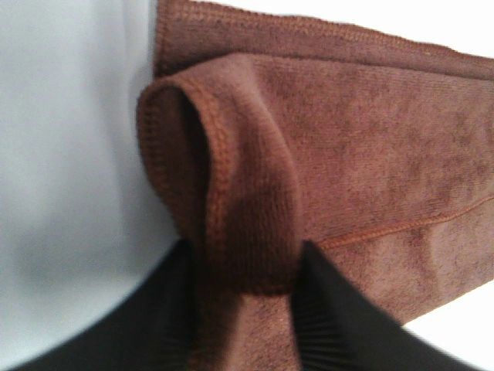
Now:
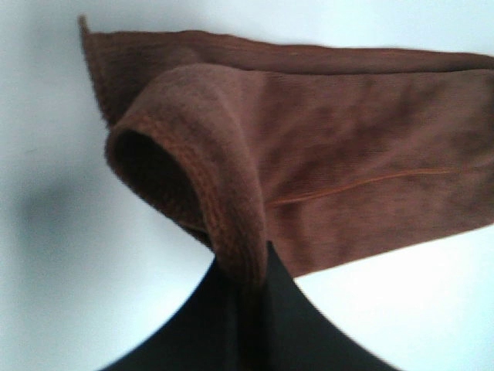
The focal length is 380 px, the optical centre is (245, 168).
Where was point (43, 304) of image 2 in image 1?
out of view
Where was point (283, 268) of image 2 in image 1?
on the gripper
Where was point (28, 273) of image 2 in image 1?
out of view
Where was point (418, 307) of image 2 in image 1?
out of view
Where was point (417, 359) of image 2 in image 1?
out of view
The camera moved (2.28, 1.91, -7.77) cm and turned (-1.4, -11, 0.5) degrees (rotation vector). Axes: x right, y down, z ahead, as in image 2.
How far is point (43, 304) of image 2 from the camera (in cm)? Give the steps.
Match in image 1: out of view, so can't triangulate
Estimated depth ≈ 19.0 cm
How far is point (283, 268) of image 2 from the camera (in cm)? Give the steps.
Match in image 1: it moves with the camera, so can't triangulate
Estimated depth ≈ 9.9 cm
